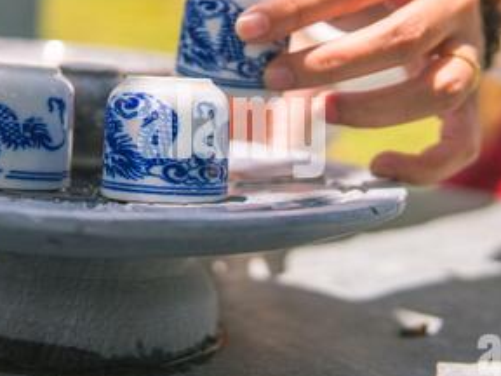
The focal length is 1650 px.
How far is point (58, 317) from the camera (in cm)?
63.0
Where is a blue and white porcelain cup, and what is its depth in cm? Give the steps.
Location: (166, 141)
Edge pixels: (134, 201), (199, 79)
Size in the image = √((199 - 134)² + (201 - 79)²) = 138 px
Actual size ≈ 5.2 cm
Distance = focal length · actual size / size in the image = 1650 · 5.2 / 138 = 62.2 cm
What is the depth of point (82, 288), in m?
0.633
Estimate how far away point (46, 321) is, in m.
0.630
